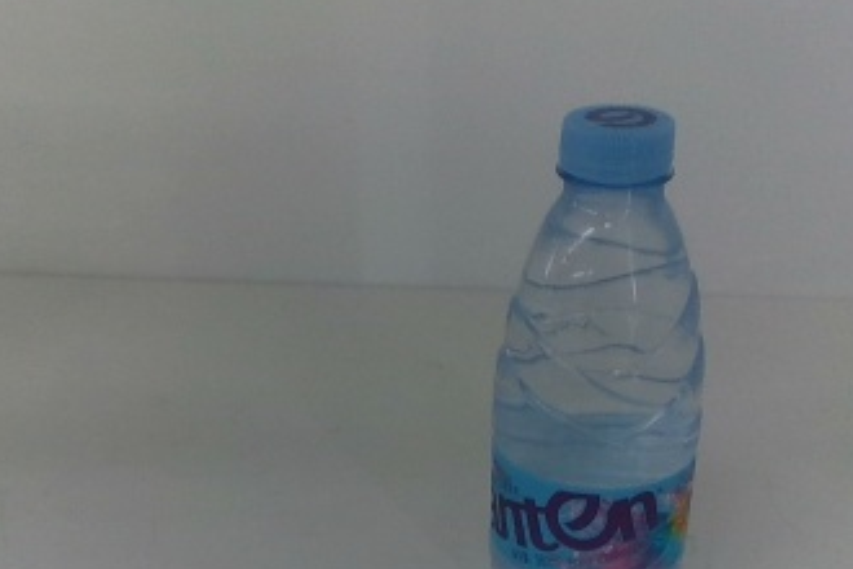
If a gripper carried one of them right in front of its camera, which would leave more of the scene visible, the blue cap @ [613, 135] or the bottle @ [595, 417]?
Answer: The blue cap
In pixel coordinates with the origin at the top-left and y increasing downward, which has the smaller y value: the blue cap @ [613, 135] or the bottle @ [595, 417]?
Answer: The blue cap
